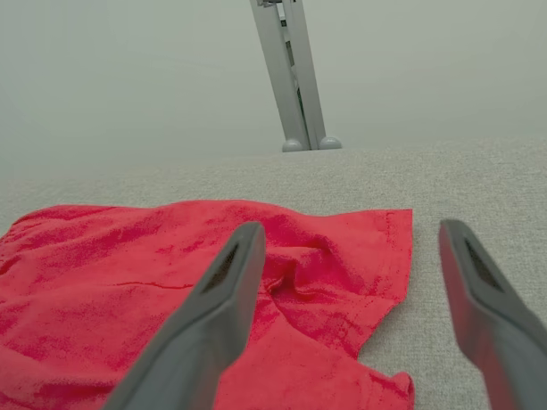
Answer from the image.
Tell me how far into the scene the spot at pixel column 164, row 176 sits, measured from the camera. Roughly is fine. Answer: 48 cm
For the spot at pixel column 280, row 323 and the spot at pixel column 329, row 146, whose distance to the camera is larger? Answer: the spot at pixel column 329, row 146
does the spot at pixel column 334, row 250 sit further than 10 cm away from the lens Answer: yes
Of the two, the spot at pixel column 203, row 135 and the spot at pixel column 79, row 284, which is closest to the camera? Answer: the spot at pixel column 79, row 284
